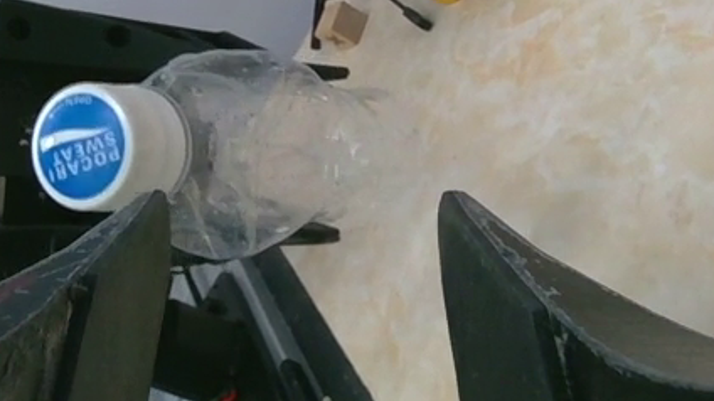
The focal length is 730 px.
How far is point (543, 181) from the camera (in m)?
0.374
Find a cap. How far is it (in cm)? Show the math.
Pixel: (108, 130)
Endpoints: (32, 147), (189, 147)
Size in pixels = 189 − 32 = 157 px
Actual size ≈ 3.7 cm
Distance = focal length × actual size ÷ size in pixels = 730 × 3.7 ÷ 157 = 17.2 cm
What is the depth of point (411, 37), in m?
0.567
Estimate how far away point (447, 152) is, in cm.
45.5
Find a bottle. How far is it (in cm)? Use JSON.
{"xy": [233, 132], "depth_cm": 20.2}
